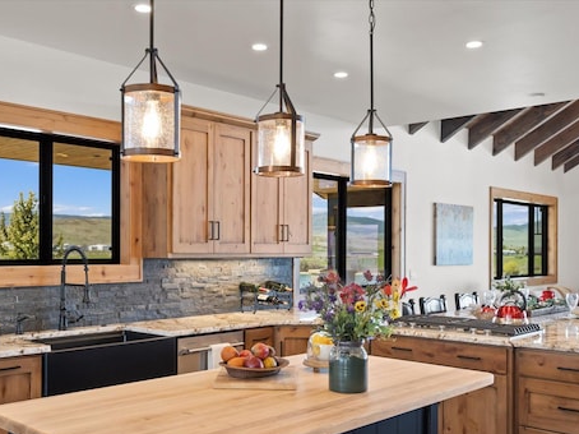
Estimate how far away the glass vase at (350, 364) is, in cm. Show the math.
Opposite edges: (348, 341), (348, 394)
Physical span ≈ 19.5 cm
Span in the image = 394 - 341 = 53 px
Focal length ≈ 660 px
Depth = focal length * physical span / span in the image = 660 * 19.5 / 53 = 242.8 cm
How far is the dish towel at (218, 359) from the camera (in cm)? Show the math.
Opposite edges: (224, 342), (208, 369)
Physical span ≈ 15.9 cm
Span in the image = sqrt((224 - 208)^2 + (369 - 342)^2) = 31 px
Depth = focal length * physical span / span in the image = 660 * 15.9 / 31 = 338.5 cm
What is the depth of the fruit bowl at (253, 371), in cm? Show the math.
Opposite edges: (224, 369), (289, 362)
Physical span ≈ 26.3 cm
Span in the image = sqrt((289 - 224)^2 + (369 - 362)^2) = 65 px
Depth = focal length * physical span / span in the image = 660 * 26.3 / 65 = 267.0 cm
